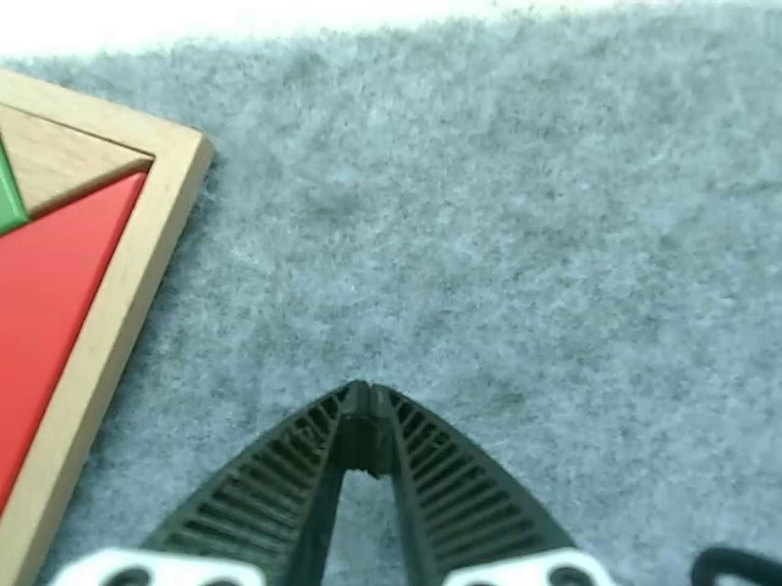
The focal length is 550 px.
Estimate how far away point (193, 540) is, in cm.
8.1
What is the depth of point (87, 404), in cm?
13.1
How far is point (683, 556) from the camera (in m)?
0.128
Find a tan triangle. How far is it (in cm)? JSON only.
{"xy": [61, 164], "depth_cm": 14.0}
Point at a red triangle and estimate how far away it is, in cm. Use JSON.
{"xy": [55, 256], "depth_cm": 13.6}
